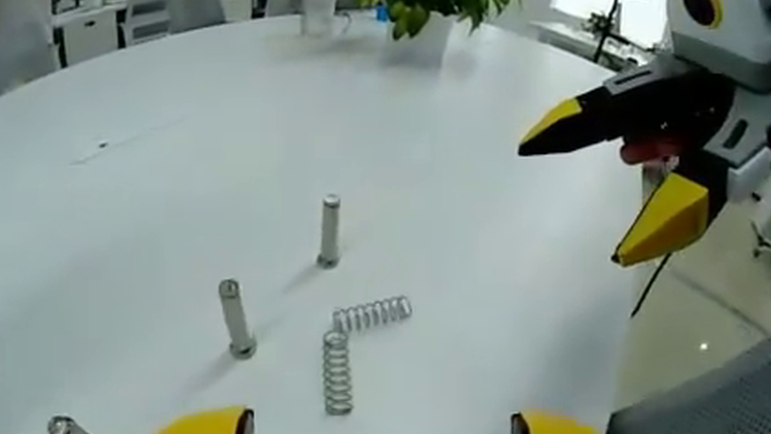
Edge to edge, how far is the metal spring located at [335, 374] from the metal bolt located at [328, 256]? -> 62 millimetres
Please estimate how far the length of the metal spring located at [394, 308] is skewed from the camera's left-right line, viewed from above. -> 22°
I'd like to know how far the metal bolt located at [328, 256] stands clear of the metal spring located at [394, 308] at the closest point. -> 47 millimetres
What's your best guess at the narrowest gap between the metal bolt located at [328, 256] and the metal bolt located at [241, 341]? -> 86 millimetres
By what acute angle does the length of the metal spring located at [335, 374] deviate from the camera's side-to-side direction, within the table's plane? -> 84°
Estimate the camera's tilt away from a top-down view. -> 53°
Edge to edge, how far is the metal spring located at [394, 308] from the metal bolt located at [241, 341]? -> 54 millimetres
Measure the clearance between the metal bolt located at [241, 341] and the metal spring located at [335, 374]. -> 44 millimetres
